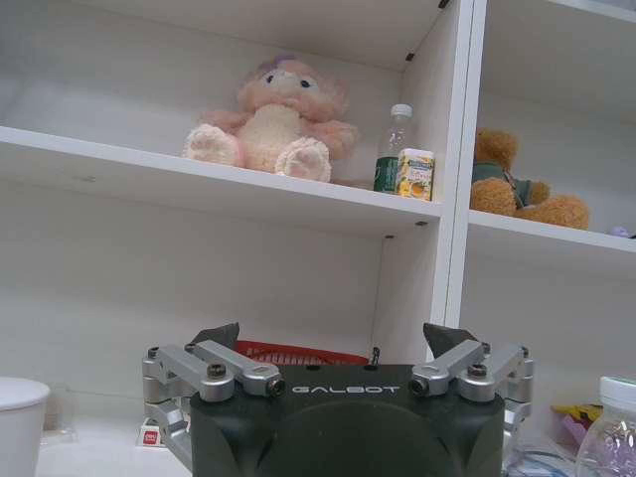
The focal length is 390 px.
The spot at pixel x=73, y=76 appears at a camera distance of sixty-eight centimetres.
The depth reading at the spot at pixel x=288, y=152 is forty-nine centimetres.
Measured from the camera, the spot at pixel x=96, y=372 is sixty-three centimetres away.
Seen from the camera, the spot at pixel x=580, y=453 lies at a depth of twenty-nine centimetres.
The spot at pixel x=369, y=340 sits sixty-nine centimetres from the camera.
